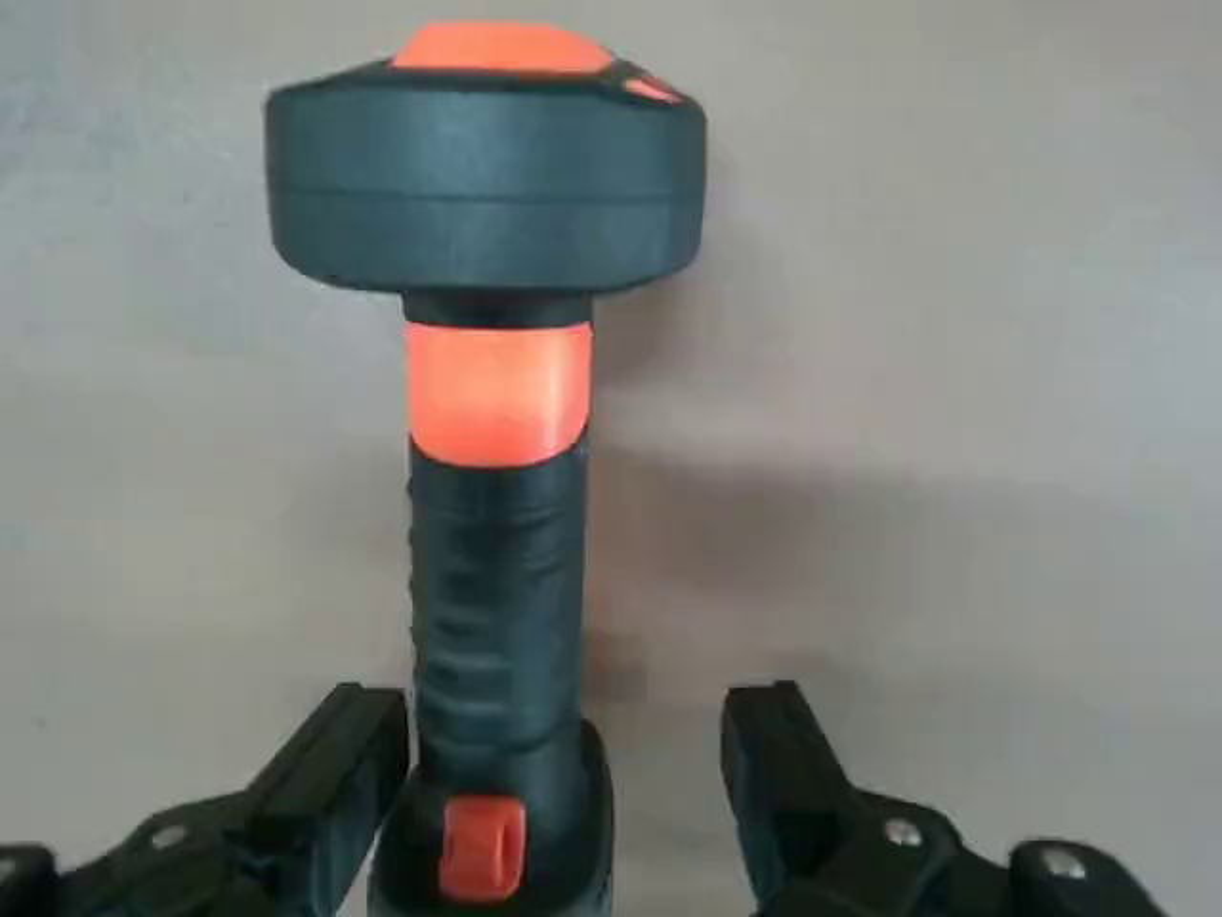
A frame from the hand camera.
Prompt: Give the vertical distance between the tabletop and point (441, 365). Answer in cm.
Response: 7.3 cm

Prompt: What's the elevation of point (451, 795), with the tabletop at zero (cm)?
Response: 6.8 cm

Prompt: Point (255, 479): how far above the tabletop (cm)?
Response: 0.0 cm

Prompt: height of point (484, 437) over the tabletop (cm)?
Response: 7.3 cm

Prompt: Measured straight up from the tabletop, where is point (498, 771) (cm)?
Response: 6.8 cm

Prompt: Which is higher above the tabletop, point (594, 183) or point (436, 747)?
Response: Point (594, 183)

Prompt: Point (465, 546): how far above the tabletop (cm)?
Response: 7.0 cm

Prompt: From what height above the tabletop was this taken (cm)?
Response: 19.3 cm

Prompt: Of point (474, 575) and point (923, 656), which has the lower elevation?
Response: Point (923, 656)

